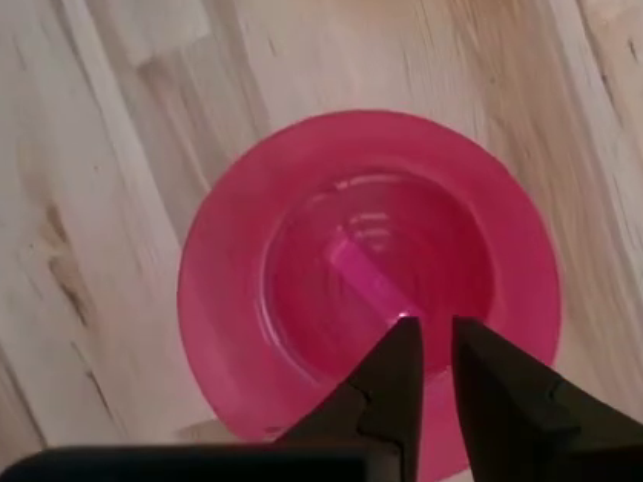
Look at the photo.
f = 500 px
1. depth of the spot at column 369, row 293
around 20.2 cm
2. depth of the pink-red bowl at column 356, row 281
around 20.2 cm
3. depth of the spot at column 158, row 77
around 21.6 cm
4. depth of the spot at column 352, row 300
around 20.3 cm
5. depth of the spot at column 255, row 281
around 20.7 cm
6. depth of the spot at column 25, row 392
around 23.9 cm
